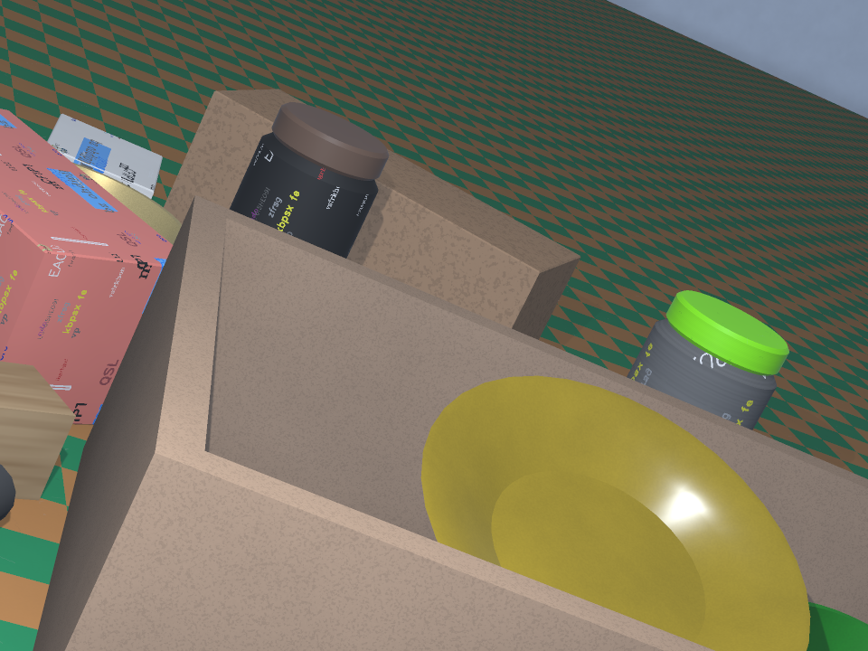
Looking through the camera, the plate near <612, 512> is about 65.6 cm away.
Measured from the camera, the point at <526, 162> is 183.4 cm away.
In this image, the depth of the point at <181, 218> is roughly 105.9 cm.
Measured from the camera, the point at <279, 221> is 87.4 cm away.
